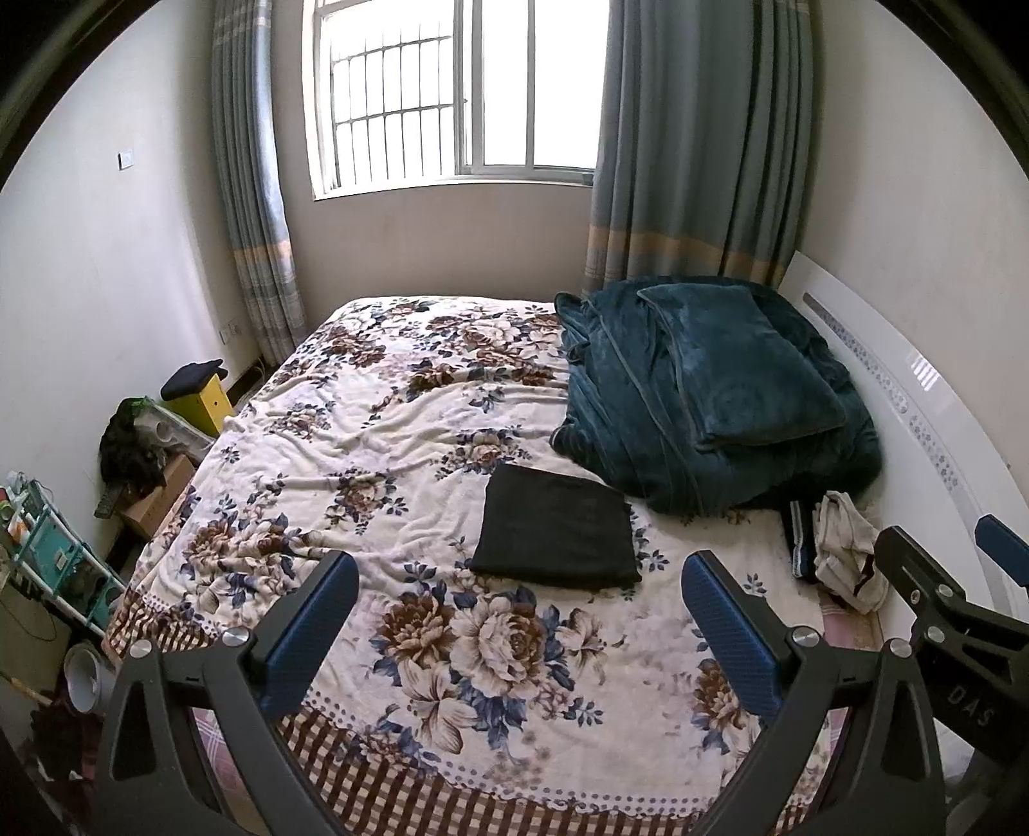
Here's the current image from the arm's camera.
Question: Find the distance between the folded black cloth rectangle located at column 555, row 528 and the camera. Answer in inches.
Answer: 29.3

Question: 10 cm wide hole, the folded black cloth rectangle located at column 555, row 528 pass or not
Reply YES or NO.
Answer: NO

